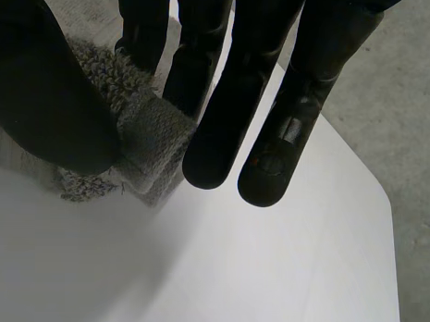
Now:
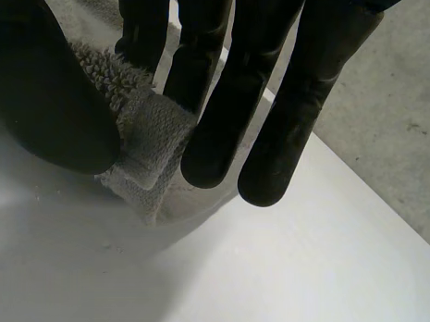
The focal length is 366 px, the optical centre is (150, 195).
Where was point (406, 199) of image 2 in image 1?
[345, 117]
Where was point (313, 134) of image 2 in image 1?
hidden
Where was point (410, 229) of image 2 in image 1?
[345, 146]
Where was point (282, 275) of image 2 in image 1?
hidden
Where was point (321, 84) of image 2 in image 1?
on the gripper
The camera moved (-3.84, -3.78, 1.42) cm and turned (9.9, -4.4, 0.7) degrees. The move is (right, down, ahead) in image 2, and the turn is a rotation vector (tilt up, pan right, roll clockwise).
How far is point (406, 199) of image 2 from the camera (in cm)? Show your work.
Match in image 1: (345, 117)
Lens distortion: small
Without the rotation = (345, 117) rotated by (-9.9, 4.4, -0.7) degrees = (377, 177)
Parallax in x = 377 - 406 = -29 px
Pixels from centre = 377 - 150 = 227 px
Depth = (focal length * move right - pixels from centre * move ahead) / parallax = (366 * (-3.84) - 227 * 1.42) / (-29) = (-1405.44 - 322.34) / (-29) = -1727.78 / (-29) = 59.6 cm
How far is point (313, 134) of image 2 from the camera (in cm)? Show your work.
Match in image 1: hidden, so can't triangulate
Estimated depth ≈ 62.7 cm
